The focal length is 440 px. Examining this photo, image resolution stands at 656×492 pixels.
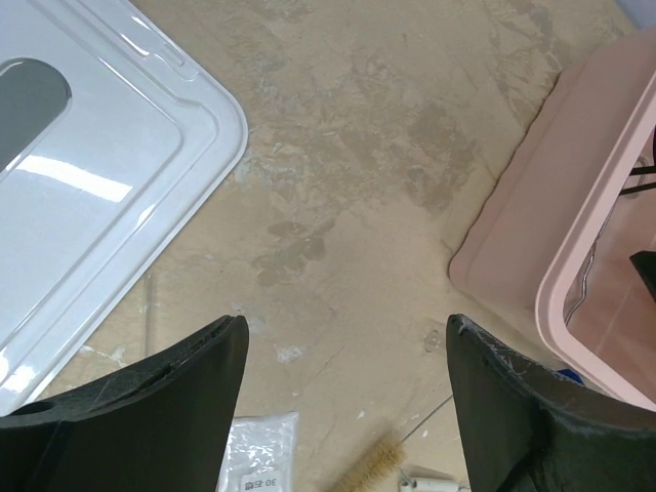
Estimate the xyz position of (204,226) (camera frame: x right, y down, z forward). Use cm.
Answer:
(-8.5, -1.4, 31.8)

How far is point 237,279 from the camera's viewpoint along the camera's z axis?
32.8 cm

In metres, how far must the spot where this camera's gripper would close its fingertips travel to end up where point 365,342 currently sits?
0.228

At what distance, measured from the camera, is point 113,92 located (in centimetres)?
27.9

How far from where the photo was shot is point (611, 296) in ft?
1.378

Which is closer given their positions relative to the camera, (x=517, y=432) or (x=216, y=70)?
(x=517, y=432)

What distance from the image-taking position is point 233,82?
0.315 m

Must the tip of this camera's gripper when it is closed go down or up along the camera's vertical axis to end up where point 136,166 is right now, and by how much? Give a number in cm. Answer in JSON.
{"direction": "up", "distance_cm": 7.6}

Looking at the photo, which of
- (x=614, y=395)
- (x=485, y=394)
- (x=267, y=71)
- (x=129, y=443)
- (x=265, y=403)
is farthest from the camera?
(x=265, y=403)

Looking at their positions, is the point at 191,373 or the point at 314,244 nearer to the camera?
the point at 191,373

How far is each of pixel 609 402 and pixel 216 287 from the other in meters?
0.282

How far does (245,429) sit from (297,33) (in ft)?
0.979

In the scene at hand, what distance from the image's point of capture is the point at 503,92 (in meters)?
0.389

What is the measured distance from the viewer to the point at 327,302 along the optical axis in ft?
1.158

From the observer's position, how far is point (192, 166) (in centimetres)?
29.9

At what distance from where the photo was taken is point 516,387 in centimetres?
8.1

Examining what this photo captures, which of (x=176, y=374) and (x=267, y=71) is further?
(x=267, y=71)

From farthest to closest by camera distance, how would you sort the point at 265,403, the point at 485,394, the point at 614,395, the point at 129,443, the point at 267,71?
the point at 265,403 → the point at 267,71 → the point at 614,395 → the point at 485,394 → the point at 129,443

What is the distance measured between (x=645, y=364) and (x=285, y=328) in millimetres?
317

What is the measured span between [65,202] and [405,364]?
0.280m

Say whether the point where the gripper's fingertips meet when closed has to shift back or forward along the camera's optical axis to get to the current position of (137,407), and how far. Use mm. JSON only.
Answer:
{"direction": "back", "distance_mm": 69}

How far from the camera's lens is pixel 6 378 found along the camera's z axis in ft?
0.911

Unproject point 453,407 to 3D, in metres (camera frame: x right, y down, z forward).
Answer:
(0.119, 0.152, 0.403)

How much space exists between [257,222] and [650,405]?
0.304 m

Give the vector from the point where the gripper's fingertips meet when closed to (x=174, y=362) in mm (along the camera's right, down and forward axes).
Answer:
(-40, -1, -48)

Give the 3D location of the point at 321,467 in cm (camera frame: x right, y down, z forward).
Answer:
(-0.5, 18.5, 36.5)

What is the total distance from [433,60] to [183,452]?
353 mm
